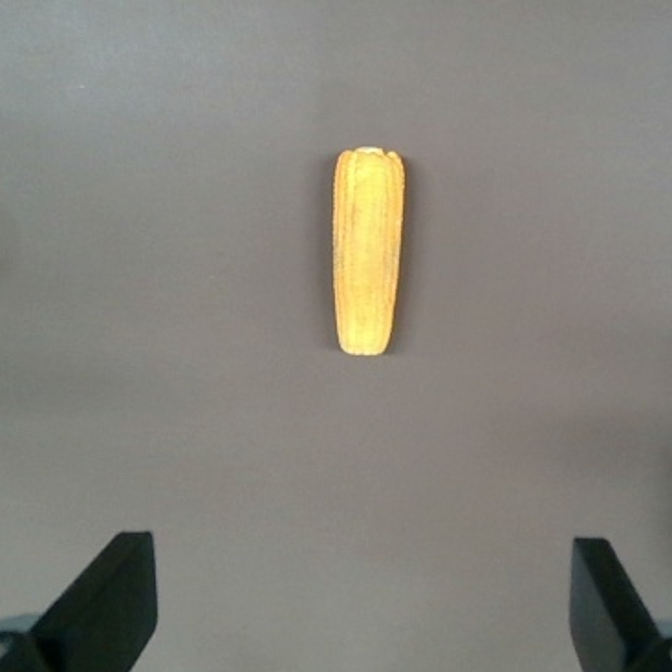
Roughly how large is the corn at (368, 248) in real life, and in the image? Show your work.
Actual size ≈ 15.4 cm
Edges: (368, 147), (368, 354)
Size in the image = 354 − 147 = 207 px
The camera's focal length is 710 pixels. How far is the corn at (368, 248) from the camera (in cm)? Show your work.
Distance from the camera = focal length × actual size / size in the image = 710 × 15.4 / 207 = 52.8 cm
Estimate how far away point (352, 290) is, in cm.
52.3
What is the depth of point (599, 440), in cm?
58.5
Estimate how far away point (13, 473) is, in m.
0.60
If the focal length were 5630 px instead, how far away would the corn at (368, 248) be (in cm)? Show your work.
Distance from the camera = focal length × actual size / size in the image = 5630 × 15.4 / 207 = 418.9 cm
